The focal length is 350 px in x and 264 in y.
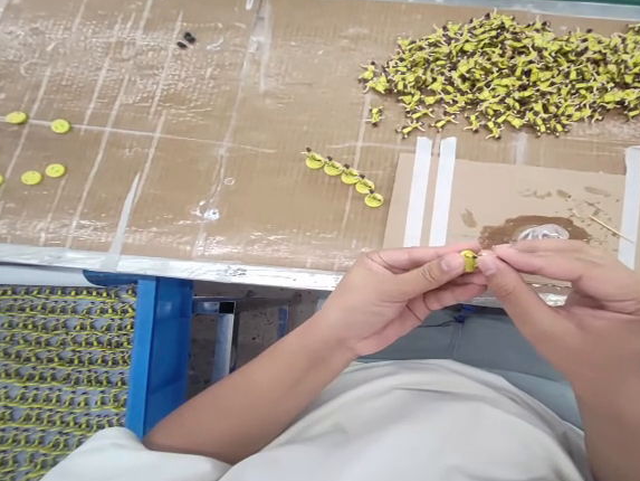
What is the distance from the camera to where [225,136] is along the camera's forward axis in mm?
381

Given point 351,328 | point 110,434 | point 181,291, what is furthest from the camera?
point 181,291

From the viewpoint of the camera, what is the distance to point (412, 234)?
12.53 inches

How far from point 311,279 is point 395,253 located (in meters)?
0.11

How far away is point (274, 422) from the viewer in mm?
273

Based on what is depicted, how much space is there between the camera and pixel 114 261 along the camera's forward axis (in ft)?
1.21

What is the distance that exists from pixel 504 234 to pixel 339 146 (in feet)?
0.65

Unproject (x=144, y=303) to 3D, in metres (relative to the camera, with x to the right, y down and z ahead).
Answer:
(-0.212, 0.105, 0.473)

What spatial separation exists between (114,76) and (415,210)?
0.36m

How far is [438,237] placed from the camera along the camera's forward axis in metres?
0.31

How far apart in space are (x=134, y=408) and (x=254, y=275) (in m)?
0.29

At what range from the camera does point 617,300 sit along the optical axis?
147 mm

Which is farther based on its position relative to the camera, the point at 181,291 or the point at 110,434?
the point at 181,291

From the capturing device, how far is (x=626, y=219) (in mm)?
286

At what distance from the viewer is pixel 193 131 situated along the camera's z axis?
38.7cm

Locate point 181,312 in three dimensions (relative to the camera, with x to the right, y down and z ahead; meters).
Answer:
(-0.205, 0.147, 0.572)

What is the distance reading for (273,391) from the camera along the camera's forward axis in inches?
10.20

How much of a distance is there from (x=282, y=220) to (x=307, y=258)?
5.5 centimetres

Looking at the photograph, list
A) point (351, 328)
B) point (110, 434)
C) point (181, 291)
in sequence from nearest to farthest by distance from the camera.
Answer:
point (351, 328)
point (110, 434)
point (181, 291)

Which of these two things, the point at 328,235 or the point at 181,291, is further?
the point at 181,291

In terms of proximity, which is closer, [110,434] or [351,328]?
[351,328]

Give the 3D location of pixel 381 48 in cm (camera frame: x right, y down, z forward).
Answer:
(6.6, -26.2, 37.0)

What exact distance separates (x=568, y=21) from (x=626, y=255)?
32.8cm
